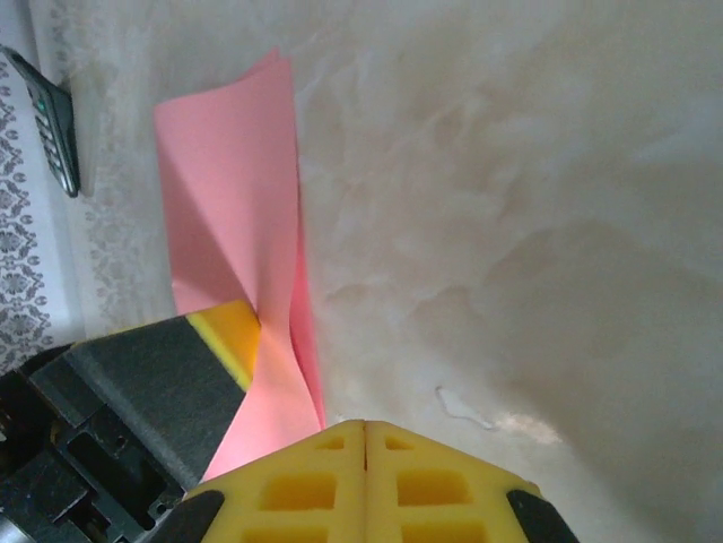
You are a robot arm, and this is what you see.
The camera's distance to the spot at (x=581, y=51) comes out to 7.7 cm.
The spot at (x=50, y=31) sits 50.0 cm from the camera.
Straight-line distance, the spot at (x=401, y=115) to the spot at (x=559, y=77): 4.1 cm.
Of the spot at (x=331, y=225) and the spot at (x=462, y=39), the one with the larger depth is the spot at (x=331, y=225).
Of the two, the spot at (x=559, y=77) and the spot at (x=401, y=115), the farther is the spot at (x=401, y=115).
Relative to the camera, the spot at (x=581, y=468) sits at a depth of 8.9 cm.
In the real scene, the spot at (x=581, y=468) and the spot at (x=50, y=31) are separated by 65.4 cm, point to point.
The direct distance between the spot at (x=331, y=225) and the spot at (x=581, y=51) works out to 8.3 cm.
